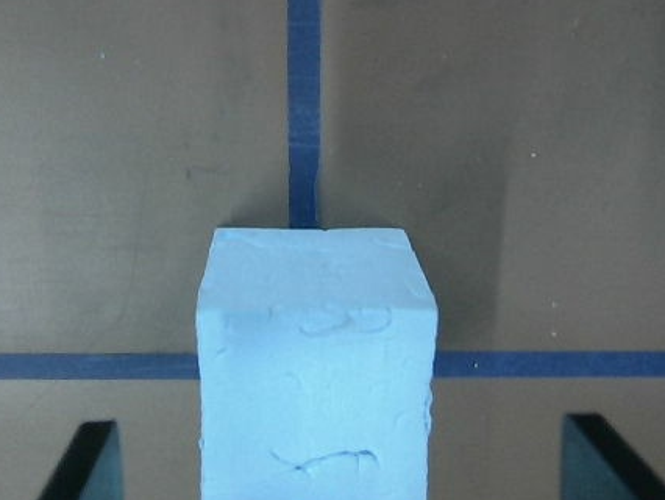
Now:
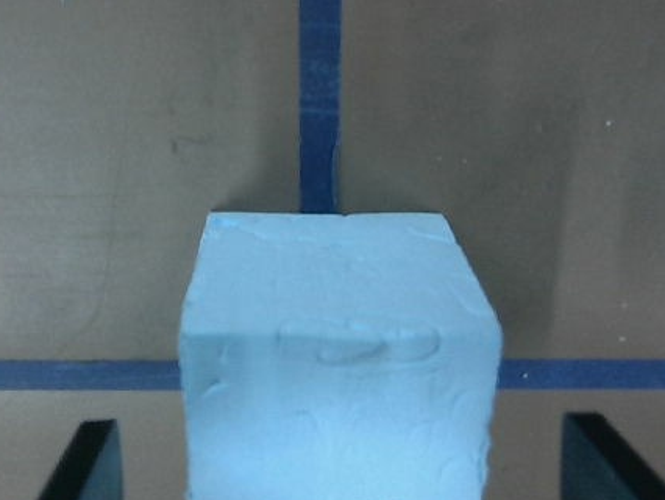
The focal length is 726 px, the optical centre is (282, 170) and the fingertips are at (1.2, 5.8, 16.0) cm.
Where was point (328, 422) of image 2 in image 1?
[309, 381]
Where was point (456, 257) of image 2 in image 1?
[410, 259]
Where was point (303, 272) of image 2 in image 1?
[290, 270]
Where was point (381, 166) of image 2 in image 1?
[354, 190]
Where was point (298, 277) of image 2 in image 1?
[286, 273]
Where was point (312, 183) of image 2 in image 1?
[299, 204]
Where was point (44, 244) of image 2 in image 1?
[82, 254]
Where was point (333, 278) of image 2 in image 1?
[313, 274]
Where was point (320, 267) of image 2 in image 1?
[303, 267]
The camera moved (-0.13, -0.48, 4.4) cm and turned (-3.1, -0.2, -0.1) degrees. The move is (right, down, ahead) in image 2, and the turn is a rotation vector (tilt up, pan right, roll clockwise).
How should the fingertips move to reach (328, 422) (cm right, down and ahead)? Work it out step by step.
Same point in image 1: (309, 381)
Lens distortion: small
With the camera's turn undone = (309, 381) rotated by (3.1, 0.2, 0.1) degrees = (311, 339)
Shift in y = 339 − 422 = -83 px
Pixels from centre = 339 − 170 = 169 px
Depth = (focal length × move down − pixels from centre × move ahead) / shift = (726 × (-0.48) − 169 × 4.4) / (-83) = (-348.48 − 743.6) / (-83) = -1092.08 / (-83) = 13.2 cm
Right of the camera = (x − centre x) × depth / focal length = (328 − 282) × 13.2 / 726 = 0.8 cm
Down from the camera = (y − centre y) × depth / focal length = (422 − 170) × 13.2 / 726 = 4.6 cm
From the fingertips = (right, down, depth) − fingertips = (0.8, 4.6, 13.2) − (1.2, 5.8, 16.0) = (-0.4, -1.2, -2.8) cm
Would the fingertips close on that exact spot? maybe
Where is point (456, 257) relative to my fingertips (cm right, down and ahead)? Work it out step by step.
Same point in image 1: (410, 259)
Lens distortion: small
With the camera's turn undone = (410, 259) rotated by (3.1, 0.2, 0.1) degrees = (412, 220)
Shift in x = 412 − 456 = -44 px
Pixels from centre = 412 − 282 = 130 px
Depth = (focal length × move right − pixels from centre × move ahead) / shift = (726 × (-0.13) − 130 × 4.4) / (-44) = (-94.38 − 572) / (-44) = -666.38 / (-44) = 15.1 cm
Right of the camera = (x − centre x) × depth / focal length = (456 − 282) × 15.1 / 726 = 3.6 cm
Down from the camera = (y − centre y) × depth / focal length = (257 − 170) × 15.1 / 726 = 1.8 cm
From the fingertips = (right, down, depth) − fingertips = (3.6, 1.8, 15.1) − (1.2, 5.8, 16.0) = (2.4, -4.0, -0.9) cm
Would the fingertips close on that exact spot? no
